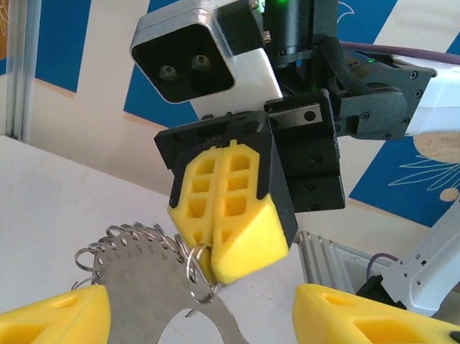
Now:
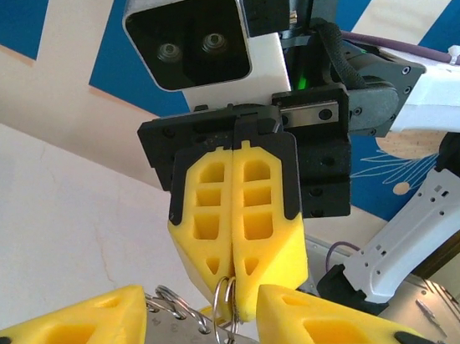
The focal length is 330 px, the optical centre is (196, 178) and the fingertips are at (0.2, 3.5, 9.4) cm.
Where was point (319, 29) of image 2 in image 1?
[321, 44]
